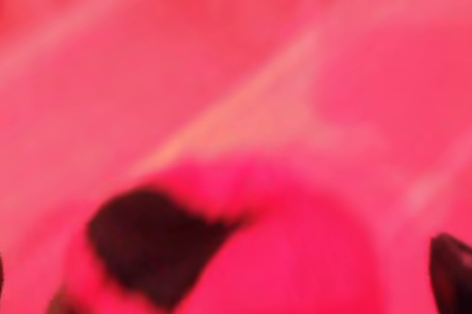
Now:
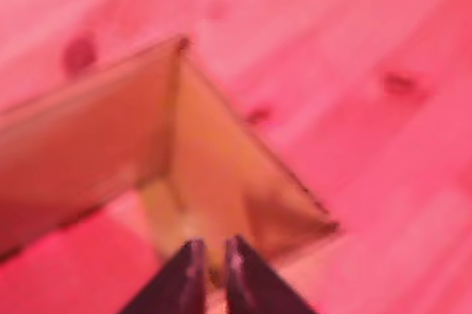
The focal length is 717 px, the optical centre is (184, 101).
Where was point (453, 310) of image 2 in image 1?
out of view
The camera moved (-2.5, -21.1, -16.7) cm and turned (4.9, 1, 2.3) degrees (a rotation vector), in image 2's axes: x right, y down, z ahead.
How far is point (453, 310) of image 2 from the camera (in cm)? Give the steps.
Same point in image 1: out of view, so can't triangulate
Estimated depth ~ 44.7 cm
